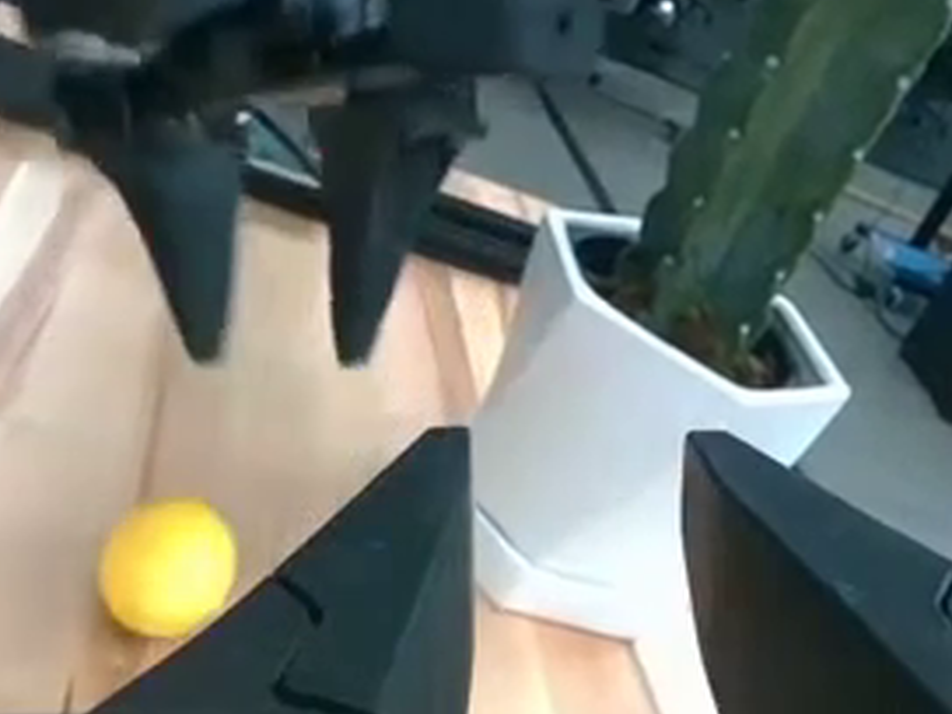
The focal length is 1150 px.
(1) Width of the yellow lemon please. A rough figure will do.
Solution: Around 0.04 meters across.
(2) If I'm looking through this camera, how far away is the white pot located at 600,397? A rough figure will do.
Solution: Close to 0.44 meters.
